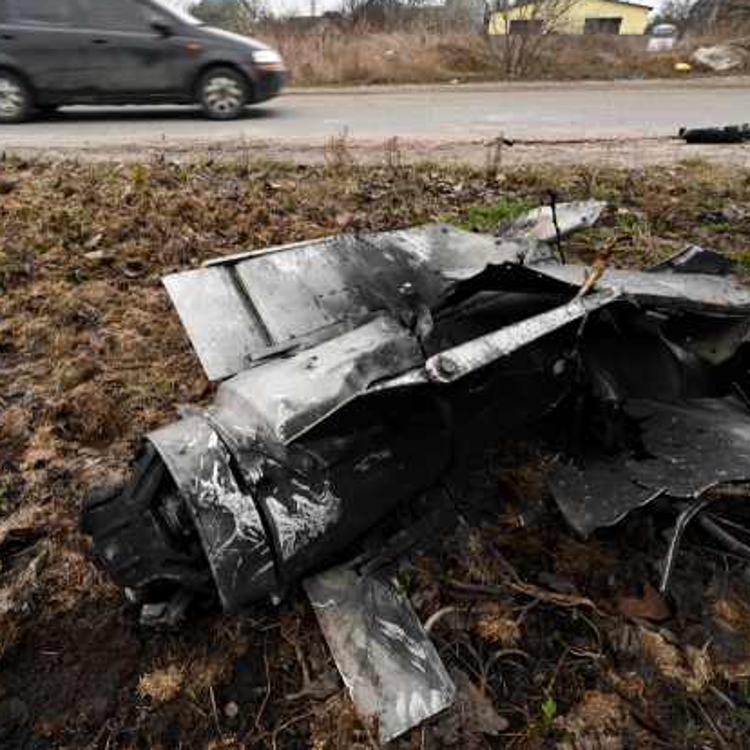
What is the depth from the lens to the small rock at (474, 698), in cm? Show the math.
Opposite edges: (451, 667), (503, 730)
Real size across the line of sight ≈ 20.7 cm
Size in pixels = √((503 − 451)² + (730 − 667)²) = 82 px
Focal length ≈ 550 px
Depth = focal length × real size / size in pixels = 550 × 20.7 / 82 = 138.8 cm
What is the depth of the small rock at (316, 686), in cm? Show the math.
Opposite edges: (290, 701), (332, 674)
Real size across the line of sight ≈ 13.1 cm
Size in pixels = √((332 − 290)² + (701 − 674)²) = 50 px
Depth = focal length × real size / size in pixels = 550 × 13.1 / 50 = 144.1 cm
